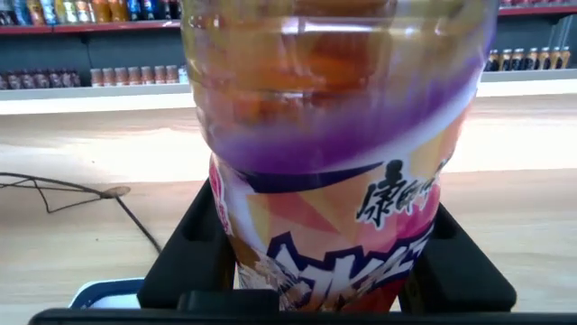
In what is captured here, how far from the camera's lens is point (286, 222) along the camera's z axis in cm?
6.7

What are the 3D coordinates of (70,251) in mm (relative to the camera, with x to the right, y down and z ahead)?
(-274, 113, 369)

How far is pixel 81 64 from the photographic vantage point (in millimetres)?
1748

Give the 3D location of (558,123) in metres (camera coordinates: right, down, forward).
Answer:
(0.468, -0.068, 0.497)

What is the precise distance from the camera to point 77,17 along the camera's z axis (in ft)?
5.110

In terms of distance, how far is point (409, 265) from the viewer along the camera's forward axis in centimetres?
7.6

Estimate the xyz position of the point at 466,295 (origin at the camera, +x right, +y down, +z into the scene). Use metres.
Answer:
(0.039, 0.029, 0.063)

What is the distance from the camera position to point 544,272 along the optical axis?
31.5cm

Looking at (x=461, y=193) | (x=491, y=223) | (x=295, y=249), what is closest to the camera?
(x=295, y=249)

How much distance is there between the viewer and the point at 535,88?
1.312ft

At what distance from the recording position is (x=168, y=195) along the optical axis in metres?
0.499

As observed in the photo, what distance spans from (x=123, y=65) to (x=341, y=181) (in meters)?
2.105

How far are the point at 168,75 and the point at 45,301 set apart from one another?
1.614 meters

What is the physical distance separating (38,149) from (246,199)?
0.628 m

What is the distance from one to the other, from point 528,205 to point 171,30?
1.883m

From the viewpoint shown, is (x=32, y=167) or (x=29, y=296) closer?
(x=29, y=296)

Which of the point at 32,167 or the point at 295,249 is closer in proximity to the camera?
the point at 295,249

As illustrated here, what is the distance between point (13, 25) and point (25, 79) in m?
0.271

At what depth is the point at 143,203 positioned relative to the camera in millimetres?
477

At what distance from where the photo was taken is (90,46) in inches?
68.65

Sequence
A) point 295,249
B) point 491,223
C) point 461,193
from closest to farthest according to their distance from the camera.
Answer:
point 295,249 < point 491,223 < point 461,193

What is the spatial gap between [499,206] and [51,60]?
2236 mm

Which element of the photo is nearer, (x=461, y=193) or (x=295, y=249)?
(x=295, y=249)
